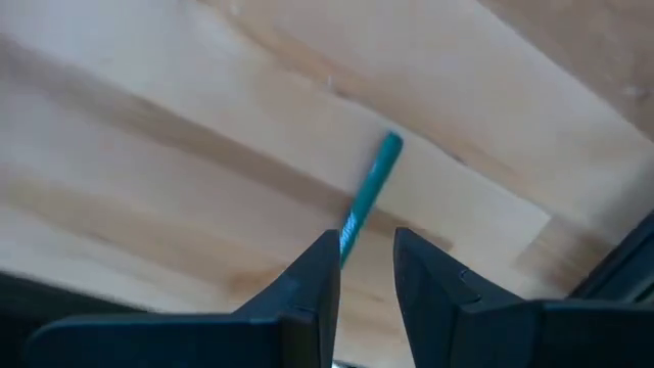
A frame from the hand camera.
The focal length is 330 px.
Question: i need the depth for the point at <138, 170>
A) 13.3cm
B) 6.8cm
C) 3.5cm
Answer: A

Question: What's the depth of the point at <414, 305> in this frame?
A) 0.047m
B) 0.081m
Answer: B

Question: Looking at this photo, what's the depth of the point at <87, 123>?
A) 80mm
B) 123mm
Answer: B

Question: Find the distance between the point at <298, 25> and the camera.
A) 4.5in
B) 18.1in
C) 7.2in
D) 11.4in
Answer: A

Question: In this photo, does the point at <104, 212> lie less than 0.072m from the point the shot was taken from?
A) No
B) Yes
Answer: A

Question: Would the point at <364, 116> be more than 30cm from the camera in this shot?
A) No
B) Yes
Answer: A

